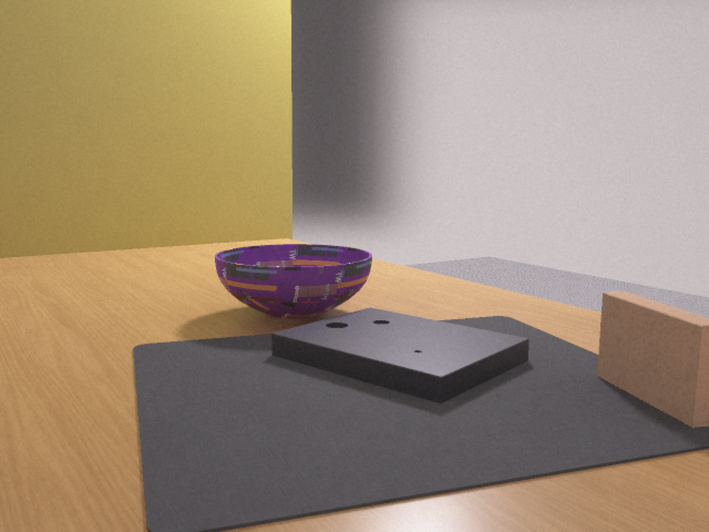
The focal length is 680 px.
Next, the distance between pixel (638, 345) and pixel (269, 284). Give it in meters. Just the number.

0.348

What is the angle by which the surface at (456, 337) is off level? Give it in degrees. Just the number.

0

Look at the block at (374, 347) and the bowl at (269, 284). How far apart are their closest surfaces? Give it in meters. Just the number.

0.029

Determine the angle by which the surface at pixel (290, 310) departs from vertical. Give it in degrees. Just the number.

57

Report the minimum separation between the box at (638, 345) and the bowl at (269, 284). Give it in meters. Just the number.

0.258

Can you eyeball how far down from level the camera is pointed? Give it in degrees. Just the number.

10

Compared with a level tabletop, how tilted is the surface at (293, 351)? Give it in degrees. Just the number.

90

